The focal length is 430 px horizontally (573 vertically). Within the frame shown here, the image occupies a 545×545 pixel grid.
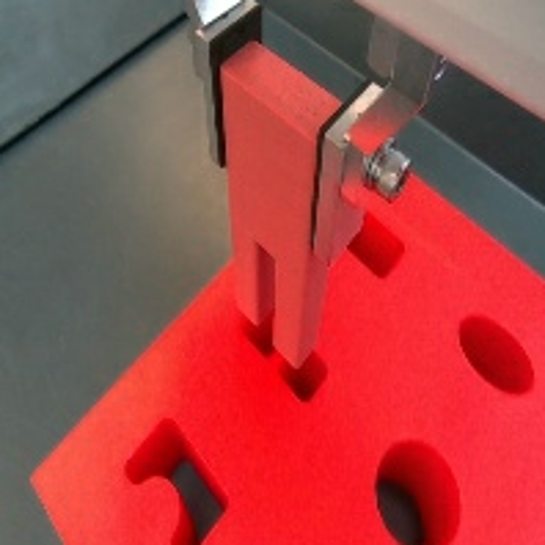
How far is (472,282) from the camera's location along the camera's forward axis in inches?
8.91

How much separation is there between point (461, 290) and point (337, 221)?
0.13 m

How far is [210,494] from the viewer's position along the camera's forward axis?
0.729ft

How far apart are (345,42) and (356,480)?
11.48 inches

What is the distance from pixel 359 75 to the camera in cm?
37.6

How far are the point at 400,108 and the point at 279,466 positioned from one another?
0.12 meters

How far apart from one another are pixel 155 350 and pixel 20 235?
0.518ft

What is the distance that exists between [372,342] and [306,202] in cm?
10.2

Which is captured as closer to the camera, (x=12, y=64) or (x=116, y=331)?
(x=116, y=331)

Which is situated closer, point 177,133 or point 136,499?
point 136,499

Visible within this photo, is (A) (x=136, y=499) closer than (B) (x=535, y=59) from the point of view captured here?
No

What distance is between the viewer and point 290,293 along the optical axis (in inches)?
6.08

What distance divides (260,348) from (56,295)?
0.14 metres

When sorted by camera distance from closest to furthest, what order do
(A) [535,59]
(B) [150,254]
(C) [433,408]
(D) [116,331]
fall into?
(A) [535,59], (C) [433,408], (D) [116,331], (B) [150,254]

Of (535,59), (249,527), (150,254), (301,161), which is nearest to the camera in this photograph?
(535,59)

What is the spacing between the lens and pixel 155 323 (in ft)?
0.88

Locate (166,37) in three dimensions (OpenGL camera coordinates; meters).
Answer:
(-0.099, 0.165, -0.396)

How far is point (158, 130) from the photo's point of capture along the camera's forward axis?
342mm

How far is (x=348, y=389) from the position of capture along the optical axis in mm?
199

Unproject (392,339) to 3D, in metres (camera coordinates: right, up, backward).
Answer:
(0.058, -0.025, -0.211)

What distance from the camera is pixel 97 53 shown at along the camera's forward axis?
0.36m

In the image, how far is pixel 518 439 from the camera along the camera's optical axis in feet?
0.63

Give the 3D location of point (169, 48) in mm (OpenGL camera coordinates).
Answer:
(-95, 154, -389)
